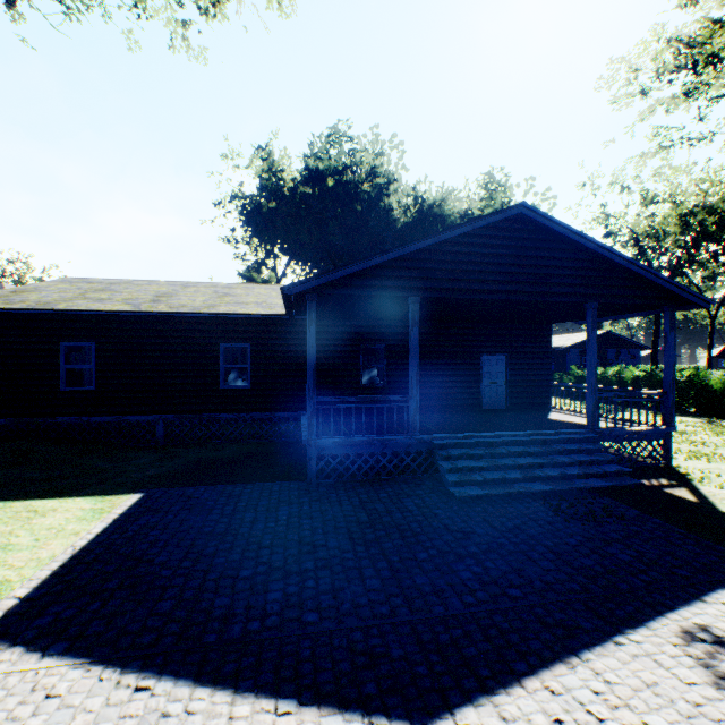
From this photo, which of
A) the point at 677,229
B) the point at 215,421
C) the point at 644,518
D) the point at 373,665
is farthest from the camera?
the point at 677,229

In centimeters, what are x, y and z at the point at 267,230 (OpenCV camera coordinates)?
(-1039, -1449, 3981)

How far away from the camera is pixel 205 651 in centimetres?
360

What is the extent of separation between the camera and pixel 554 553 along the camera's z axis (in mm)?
5453

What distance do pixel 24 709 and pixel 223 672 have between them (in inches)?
60.8

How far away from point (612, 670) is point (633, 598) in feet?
4.78

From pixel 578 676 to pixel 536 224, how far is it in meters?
9.07

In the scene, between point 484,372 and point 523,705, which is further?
point 484,372

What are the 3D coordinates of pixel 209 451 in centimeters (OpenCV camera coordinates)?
(-497, 288, 1173)

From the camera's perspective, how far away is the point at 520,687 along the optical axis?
10.4 ft

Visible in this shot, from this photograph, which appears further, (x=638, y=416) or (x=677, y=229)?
(x=677, y=229)

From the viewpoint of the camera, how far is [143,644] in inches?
146

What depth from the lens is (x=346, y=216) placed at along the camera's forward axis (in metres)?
41.2

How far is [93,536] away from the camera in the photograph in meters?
5.98

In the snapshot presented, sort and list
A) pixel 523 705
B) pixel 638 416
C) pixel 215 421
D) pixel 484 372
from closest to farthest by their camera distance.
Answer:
pixel 523 705
pixel 638 416
pixel 215 421
pixel 484 372

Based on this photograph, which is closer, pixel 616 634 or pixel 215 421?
pixel 616 634

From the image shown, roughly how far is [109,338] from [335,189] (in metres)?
31.9

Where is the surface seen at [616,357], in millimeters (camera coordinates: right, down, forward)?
(30825, -618, 43938)

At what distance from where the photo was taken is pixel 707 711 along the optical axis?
115 inches

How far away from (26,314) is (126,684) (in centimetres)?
1306

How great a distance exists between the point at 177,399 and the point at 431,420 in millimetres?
8703

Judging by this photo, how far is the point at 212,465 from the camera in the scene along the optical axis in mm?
10172

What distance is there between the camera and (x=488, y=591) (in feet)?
14.9
